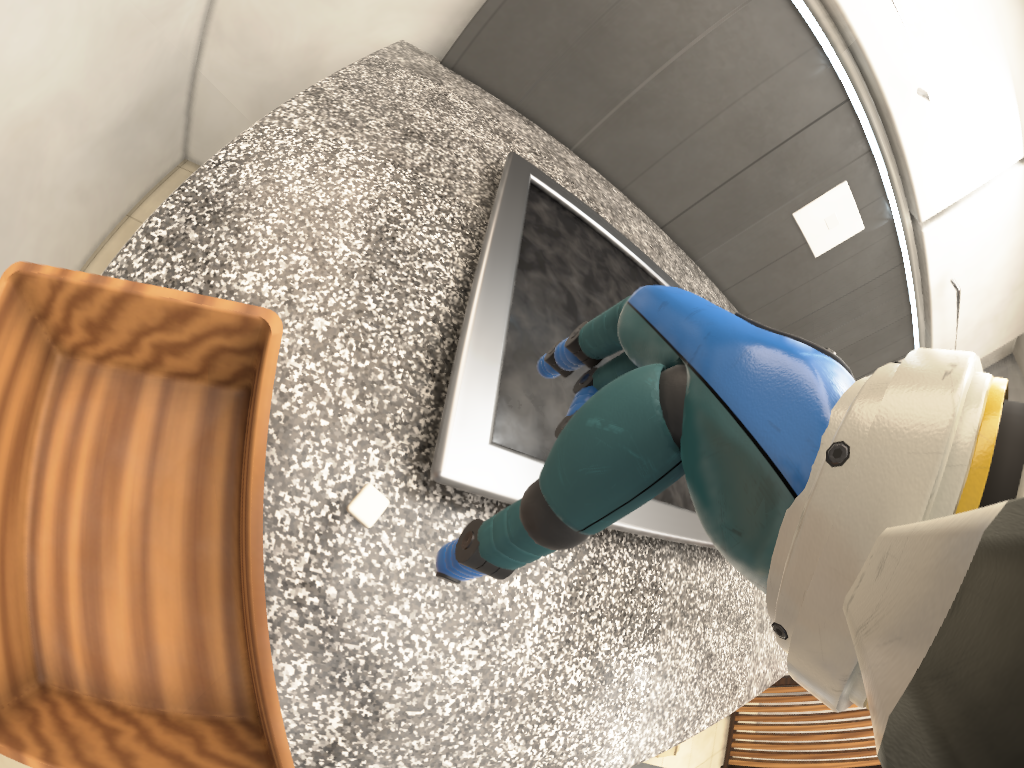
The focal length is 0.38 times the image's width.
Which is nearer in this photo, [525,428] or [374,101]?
[525,428]

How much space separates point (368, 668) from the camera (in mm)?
272

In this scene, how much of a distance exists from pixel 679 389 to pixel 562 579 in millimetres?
438

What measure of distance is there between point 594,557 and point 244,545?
43.0cm

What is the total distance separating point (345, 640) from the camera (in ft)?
0.898

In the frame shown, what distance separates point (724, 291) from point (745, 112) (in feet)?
2.579

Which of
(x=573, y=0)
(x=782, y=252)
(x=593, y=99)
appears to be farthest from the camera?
(x=782, y=252)

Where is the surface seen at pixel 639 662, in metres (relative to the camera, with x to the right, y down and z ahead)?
(0.192, 0.420, 0.456)

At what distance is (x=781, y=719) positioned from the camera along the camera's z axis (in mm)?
1491

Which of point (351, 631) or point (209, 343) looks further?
point (351, 631)

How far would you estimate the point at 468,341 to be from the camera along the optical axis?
0.426 meters

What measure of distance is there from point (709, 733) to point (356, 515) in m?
3.059

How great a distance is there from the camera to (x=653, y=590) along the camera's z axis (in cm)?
53.0

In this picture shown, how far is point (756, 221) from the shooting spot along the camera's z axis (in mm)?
1122

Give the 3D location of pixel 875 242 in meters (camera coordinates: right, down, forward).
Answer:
(1.496, -0.582, 1.012)

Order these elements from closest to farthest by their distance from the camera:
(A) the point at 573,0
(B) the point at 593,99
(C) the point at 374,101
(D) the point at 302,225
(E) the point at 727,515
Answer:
(E) the point at 727,515, (D) the point at 302,225, (C) the point at 374,101, (A) the point at 573,0, (B) the point at 593,99

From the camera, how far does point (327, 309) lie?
39.2cm

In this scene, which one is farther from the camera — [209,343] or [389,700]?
[389,700]

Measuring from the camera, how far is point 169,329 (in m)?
0.209

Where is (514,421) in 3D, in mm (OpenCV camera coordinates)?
(3, 44, 448)

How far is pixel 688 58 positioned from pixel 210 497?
1.318 meters

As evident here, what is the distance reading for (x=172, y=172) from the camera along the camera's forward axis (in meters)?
1.047

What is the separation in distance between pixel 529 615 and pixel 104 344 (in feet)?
1.686
